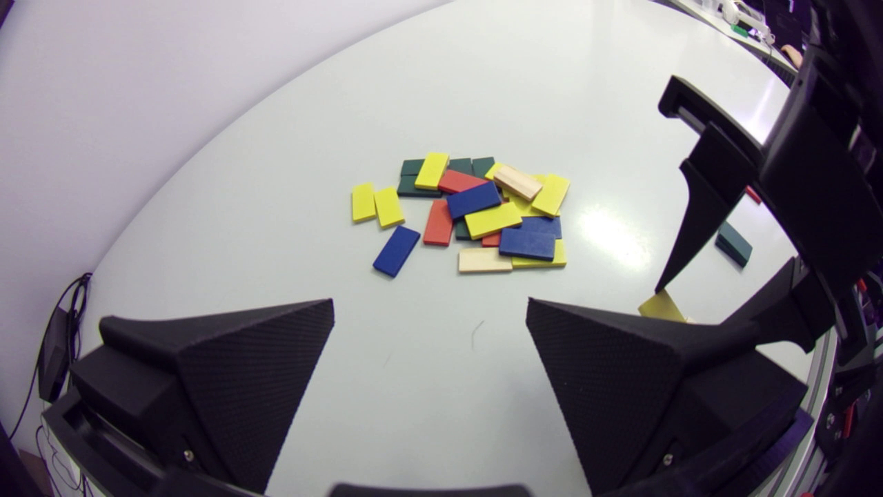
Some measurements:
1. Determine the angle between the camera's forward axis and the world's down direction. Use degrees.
31
